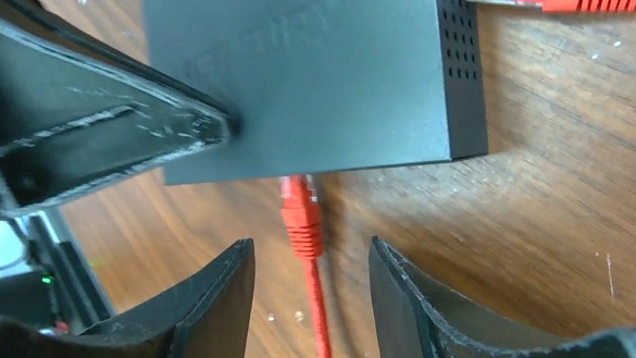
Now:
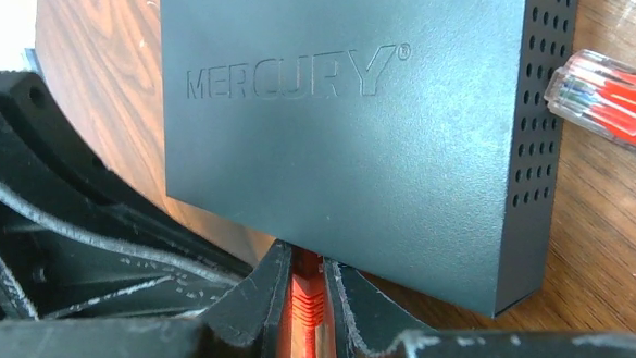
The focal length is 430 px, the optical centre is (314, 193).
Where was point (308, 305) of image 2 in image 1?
[307, 234]
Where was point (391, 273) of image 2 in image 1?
[371, 161]
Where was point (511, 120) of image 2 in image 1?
[435, 9]
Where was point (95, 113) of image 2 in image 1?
hidden
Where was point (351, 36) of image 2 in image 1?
out of view
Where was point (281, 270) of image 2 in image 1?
on the gripper
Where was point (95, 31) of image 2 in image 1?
hidden
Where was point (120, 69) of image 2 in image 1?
hidden
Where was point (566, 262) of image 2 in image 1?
[502, 128]
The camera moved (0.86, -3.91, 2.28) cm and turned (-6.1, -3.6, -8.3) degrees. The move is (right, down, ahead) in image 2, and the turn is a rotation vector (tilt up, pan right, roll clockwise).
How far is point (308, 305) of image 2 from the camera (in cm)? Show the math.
In image 1: (307, 234)
Lens distortion: small
Without the rotation = (307, 234) rotated by (6.1, 3.6, 8.3) degrees = (331, 189)
Parallax in y = 189 - 305 = -116 px
Pixels from centre = 189 - 193 = -4 px
Depth = (focal length · move down - pixels from centre · move ahead) / parallax = (430 · (-3.91) - (-4) · 2.28) / (-116) = (-1681.3 - (-9.12)) / (-116) = -1672.18 / (-116) = 14.4 cm
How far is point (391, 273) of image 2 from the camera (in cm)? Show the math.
In image 1: (371, 161)
Lens distortion: small
Without the rotation = (371, 161) rotated by (6.1, 3.6, 8.3) degrees = (407, 125)
Parallax in y = 125 - 273 = -148 px
Pixels from centre = 125 - 193 = -68 px
Depth = (focal length · move down - pixels from centre · move ahead) / parallax = (430 · (-3.91) - (-68) · 2.28) / (-148) = (-1681.3 - (-155.04)) / (-148) = -1526.26 / (-148) = 10.3 cm
